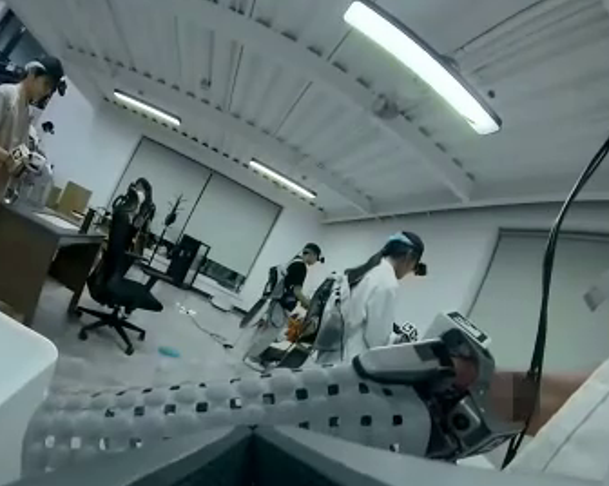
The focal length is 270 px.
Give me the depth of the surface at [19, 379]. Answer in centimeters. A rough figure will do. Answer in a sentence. The range from the camera to the surface at [19, 379] is 37 centimeters.
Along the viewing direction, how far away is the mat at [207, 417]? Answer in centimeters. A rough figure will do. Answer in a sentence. The mat at [207, 417] is at a depth of 16 centimeters.
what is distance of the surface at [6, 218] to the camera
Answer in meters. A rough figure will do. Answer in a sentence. The distance from the camera to the surface at [6, 218] is 1.04 meters.
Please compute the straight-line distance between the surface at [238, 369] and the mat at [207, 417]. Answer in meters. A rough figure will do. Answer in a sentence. A straight line from the surface at [238, 369] to the mat at [207, 417] would be 2.82 meters long.
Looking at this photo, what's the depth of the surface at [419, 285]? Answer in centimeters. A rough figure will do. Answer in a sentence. The camera sees the surface at [419, 285] at a depth of 313 centimeters.
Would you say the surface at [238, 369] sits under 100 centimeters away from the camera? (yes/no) No.
